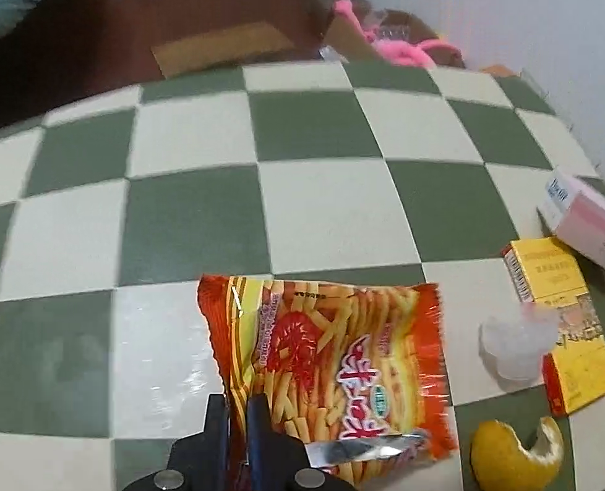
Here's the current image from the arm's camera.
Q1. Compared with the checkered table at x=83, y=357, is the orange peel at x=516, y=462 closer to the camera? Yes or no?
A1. Yes

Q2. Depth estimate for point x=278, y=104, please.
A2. 26.0 cm

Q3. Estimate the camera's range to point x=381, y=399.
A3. 13.3 cm

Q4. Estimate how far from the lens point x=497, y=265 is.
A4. 20.8 cm

